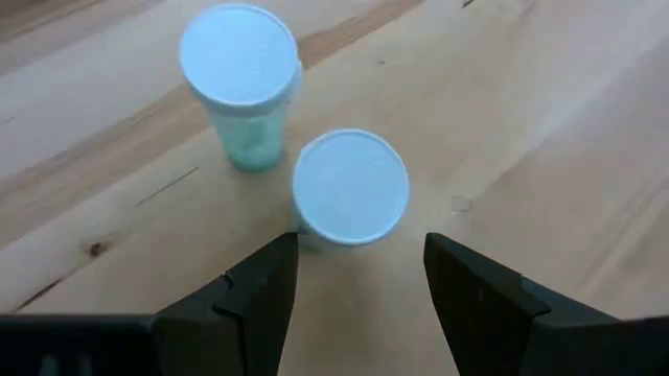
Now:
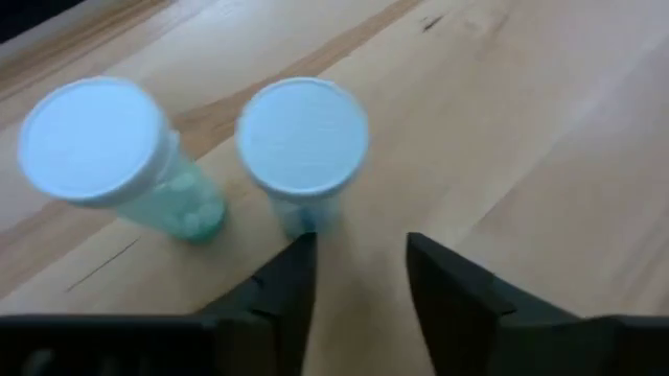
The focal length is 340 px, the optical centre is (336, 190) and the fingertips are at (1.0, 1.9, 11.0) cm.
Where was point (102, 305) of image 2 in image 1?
[161, 224]
